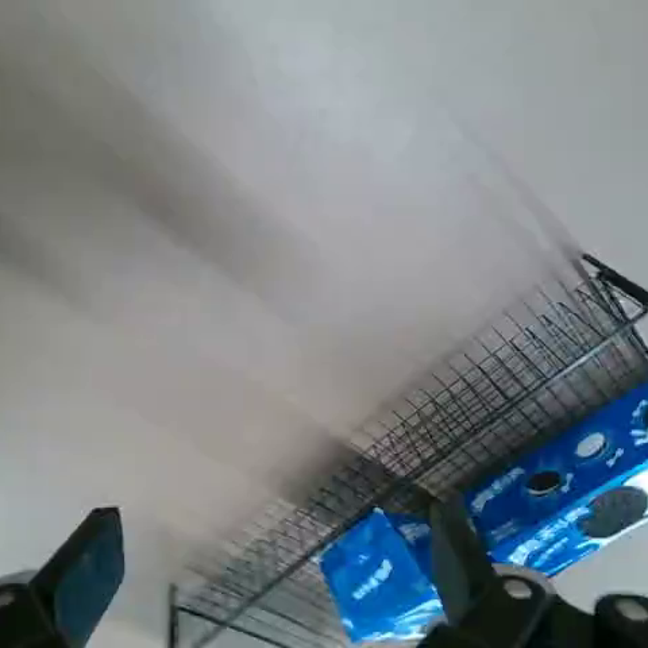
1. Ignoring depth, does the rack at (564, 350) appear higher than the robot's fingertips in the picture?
Yes.
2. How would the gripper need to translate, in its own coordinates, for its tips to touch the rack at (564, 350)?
18.4 cm to the right, 1.4 cm up and 20.8 cm forward, relative to the hand.
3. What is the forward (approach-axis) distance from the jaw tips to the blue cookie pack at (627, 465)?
Still 17.9 cm.
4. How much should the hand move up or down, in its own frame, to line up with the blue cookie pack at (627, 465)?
In gripper coordinates, the vertical correction needed to align with the blue cookie pack at (627, 465) is 5.7 cm down.
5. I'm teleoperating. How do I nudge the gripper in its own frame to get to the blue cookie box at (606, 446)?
Measured from the fingertips in the gripper's own frame, the blue cookie box at (606, 446) lies 21.1 cm to the right, 5.0 cm down and 19.6 cm forward.
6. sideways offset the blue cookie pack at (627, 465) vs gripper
Roughly 21.5 cm to the right.
